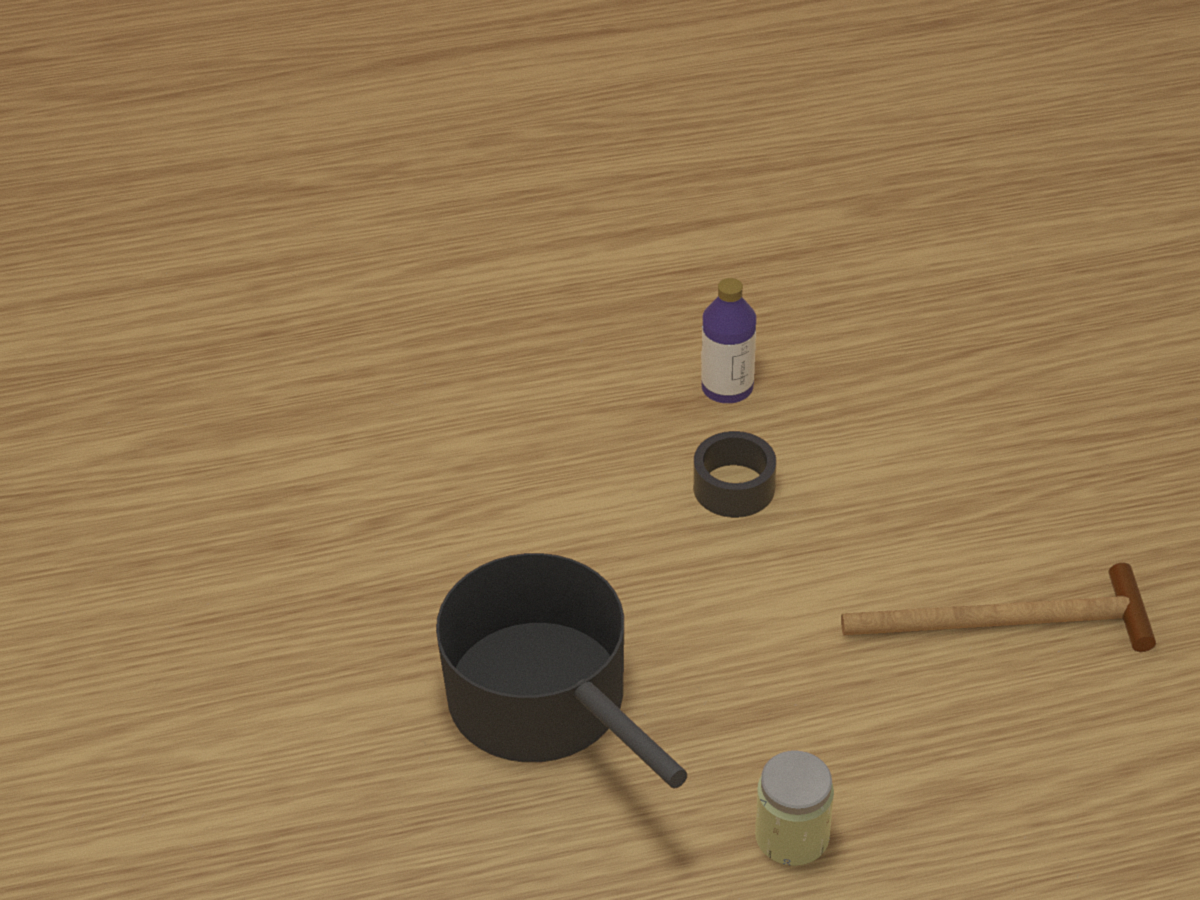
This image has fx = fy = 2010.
Query: what depth is the hammer located at x=1020, y=613 at
No need to be exact.
Result: Maybe 7 ft.
Query: Please tell me the depth of the pot located at x=539, y=651 as seen from the camera. No need to be exact.
Result: Looks like 7 ft.
Query: If you stretched a string from the hammer located at x=1020, y=613 straight to the surface at x=519, y=658, how long would it be? No need to be exact.
Result: Approximately 2 ft.
Query: Work out how far the surface at x=487, y=680 is from the camera's viewpoint. No need to be exact.
Result: 7 ft from the camera.
Query: Estimate the camera's range to the bottle located at x=728, y=345. No need to be exact.
Result: The depth is 8 ft.
Query: Could you check which is nearer to the camera, the surface at x=441, y=355 or the surface at x=519, y=658?
Result: Should be the surface at x=519, y=658.
Query: Looking at this photo, what's the depth of the surface at x=621, y=652? No need to be exact.
Result: It's roughly 7 ft from the lens.
